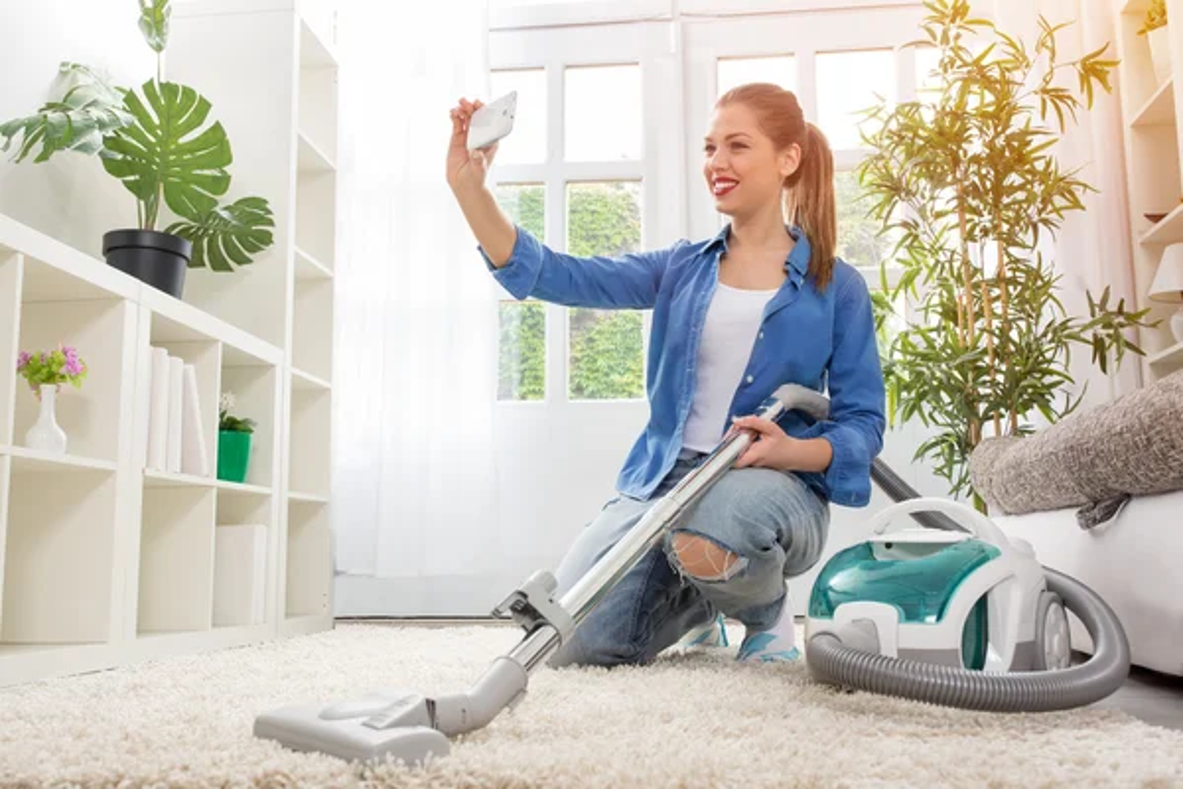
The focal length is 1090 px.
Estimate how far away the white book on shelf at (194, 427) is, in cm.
210.4
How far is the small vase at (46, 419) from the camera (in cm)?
168.8
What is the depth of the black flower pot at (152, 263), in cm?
211.5
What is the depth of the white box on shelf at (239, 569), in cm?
231.4
